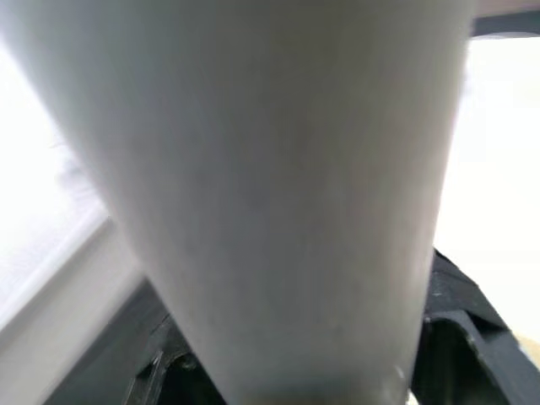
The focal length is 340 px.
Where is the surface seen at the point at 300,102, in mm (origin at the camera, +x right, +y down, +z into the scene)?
(4, -12, 42)

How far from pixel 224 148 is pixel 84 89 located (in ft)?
0.066

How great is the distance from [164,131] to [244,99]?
0.037 feet

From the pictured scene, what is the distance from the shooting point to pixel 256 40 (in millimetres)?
39

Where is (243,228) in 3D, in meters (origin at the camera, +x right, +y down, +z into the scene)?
(-0.004, 0.004, 0.047)

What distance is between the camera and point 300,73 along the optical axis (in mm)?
41

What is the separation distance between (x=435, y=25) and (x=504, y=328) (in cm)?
5.4

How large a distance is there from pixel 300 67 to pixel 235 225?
0.86 inches

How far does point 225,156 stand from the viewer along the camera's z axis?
43mm

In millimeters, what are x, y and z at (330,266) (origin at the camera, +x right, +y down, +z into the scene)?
(9, 10, 50)

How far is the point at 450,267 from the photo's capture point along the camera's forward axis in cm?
7.1

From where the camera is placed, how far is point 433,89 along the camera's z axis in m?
0.045

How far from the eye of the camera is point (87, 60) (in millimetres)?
42

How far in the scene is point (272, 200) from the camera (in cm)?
4.5

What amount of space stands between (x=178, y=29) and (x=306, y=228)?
29 mm

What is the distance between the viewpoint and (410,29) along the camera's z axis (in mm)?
42

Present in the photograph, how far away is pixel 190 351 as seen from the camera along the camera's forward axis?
0.201 feet

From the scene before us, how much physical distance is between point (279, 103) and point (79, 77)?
0.026 meters
